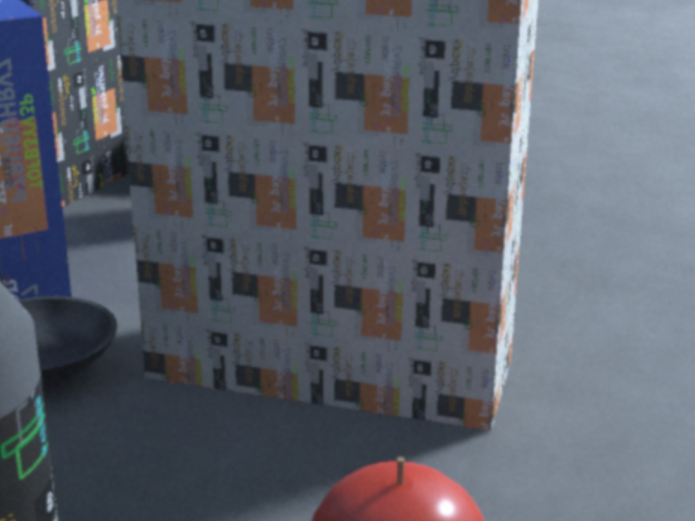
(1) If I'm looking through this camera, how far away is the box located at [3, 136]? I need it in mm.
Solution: From the viewpoint of this photo, the box located at [3, 136] is 587 millimetres away.
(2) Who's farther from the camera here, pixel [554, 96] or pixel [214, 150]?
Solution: Checking pixel [554, 96] against pixel [214, 150], the farther from the camera turns out to be pixel [554, 96].
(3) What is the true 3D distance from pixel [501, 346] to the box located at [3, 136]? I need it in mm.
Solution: The distance from pixel [501, 346] to the box located at [3, 136] is 274 millimetres.
